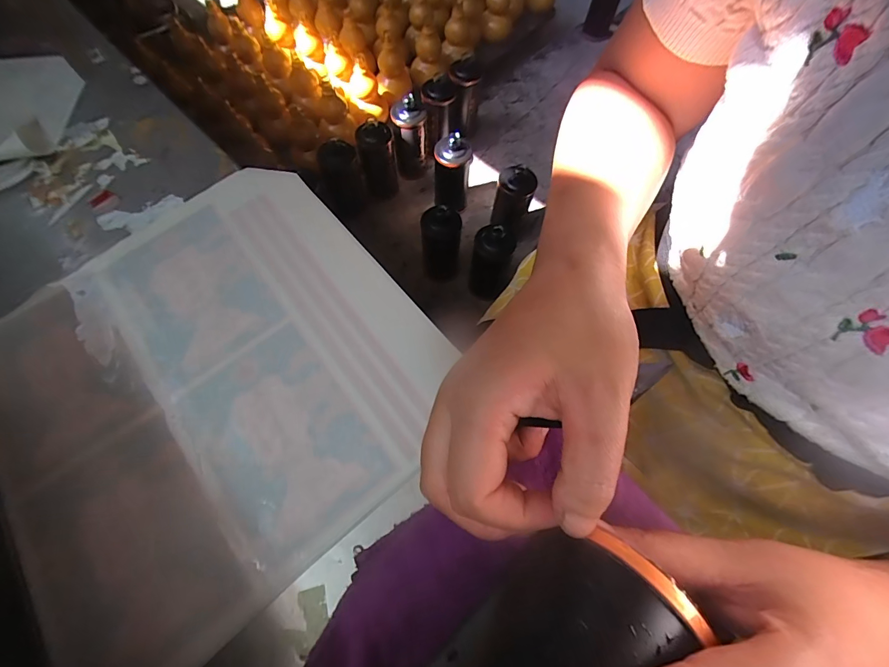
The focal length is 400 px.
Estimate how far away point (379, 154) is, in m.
0.88
